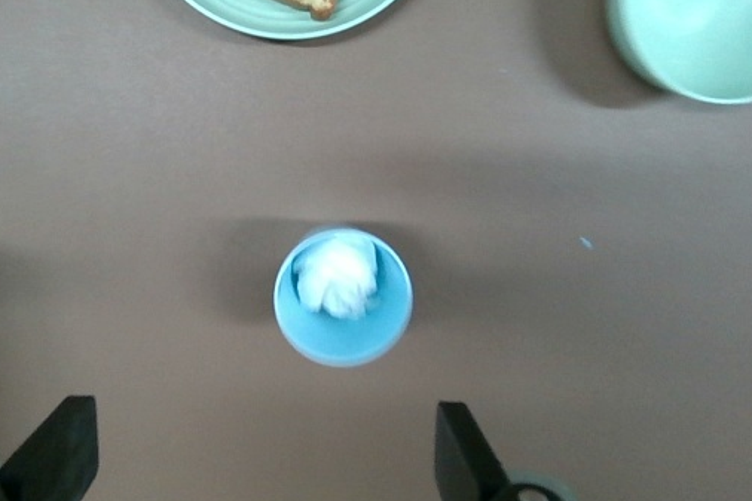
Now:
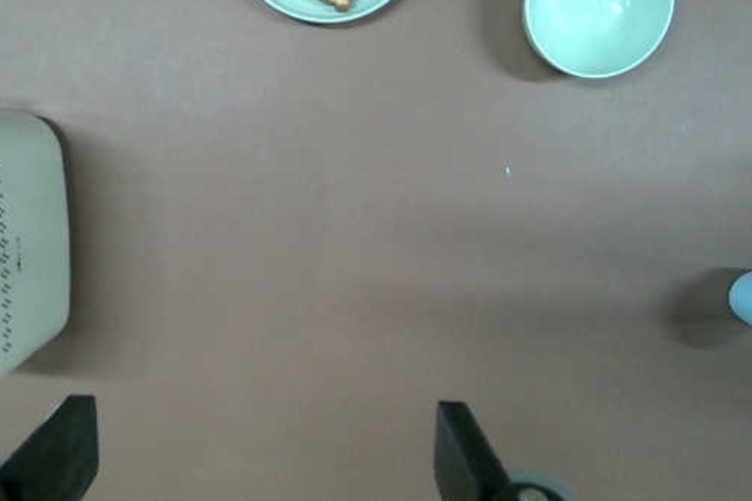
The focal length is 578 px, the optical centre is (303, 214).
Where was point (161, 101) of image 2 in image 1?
[52, 174]
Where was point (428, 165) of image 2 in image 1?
[467, 244]
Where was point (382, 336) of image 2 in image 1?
[412, 492]
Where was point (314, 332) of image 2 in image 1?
[311, 493]
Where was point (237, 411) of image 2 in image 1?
out of view
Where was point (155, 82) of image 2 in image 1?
[40, 145]
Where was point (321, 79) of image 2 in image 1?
[297, 125]
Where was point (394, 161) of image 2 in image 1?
[416, 241]
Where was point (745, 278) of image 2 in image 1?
out of view
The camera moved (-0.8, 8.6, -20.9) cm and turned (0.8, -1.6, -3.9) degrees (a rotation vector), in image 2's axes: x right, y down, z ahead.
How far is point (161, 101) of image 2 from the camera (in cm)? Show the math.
In image 1: (52, 174)
Lens distortion: small
Corrected for the turn = (52, 174) rotated by (-0.8, 1.6, 3.9) degrees = (74, 166)
Disparity in x = 74 - 161 = -87 px
Pixels from centre = 74 - 303 = -229 px
Depth = (focal length · move right - pixels from centre · move ahead) / disparity = (578 · (-0.8) - (-229) · (-20.9)) / (-87) = (-462.4 - 4786.1) / (-87) = -5248.5 / (-87) = 60.3 cm
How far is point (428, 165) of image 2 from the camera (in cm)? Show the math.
In image 1: (467, 244)
Lens distortion: small
Corrected for the turn = (467, 244) rotated by (-0.8, 1.6, 3.9) degrees = (482, 264)
Disparity in y = 264 - 165 = 99 px
Pixels from centre = 264 - 214 = 50 px
Depth = (focal length · move down - pixels from centre · move ahead) / disparity = (578 · 8.6 - 50 · (-20.9)) / 99 = (4970.8 - (-1045)) / 99 = 6015.8 / 99 = 60.8 cm
